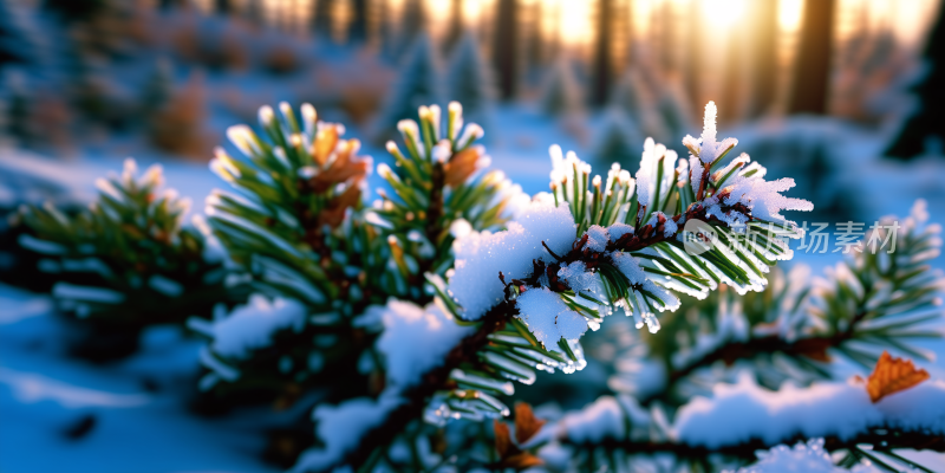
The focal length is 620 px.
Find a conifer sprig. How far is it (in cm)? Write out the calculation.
Position in the image: (126, 256)
Edges: (23, 215), (238, 298)
Apparent size = sqrt((238 - 23)**2 + (298 - 215)**2) = 230 px
Real size ~ 13.5 cm
Distance = focal length * real size / apparent size = 620 * 13.5 / 230 = 36.4 cm
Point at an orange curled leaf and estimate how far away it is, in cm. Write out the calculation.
Position in the image: (893, 376)
Edges: (866, 386), (927, 371)
Apparent size = sqrt((927 - 866)**2 + (386 - 371)**2) = 63 px
Real size ~ 2.6 cm
Distance = focal length * real size / apparent size = 620 * 2.6 / 63 = 25.6 cm
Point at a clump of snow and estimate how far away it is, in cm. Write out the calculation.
Position in the image: (507, 254)
Edges: (453, 296), (568, 209)
Apparent size = sqrt((568 - 453)**2 + (296 - 209)**2) = 144 px
Real size ~ 5.0 cm
Distance = focal length * real size / apparent size = 620 * 5.0 / 144 = 21.5 cm
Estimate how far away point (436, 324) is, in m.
0.260
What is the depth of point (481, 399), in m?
0.250
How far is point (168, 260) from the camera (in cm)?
36.0
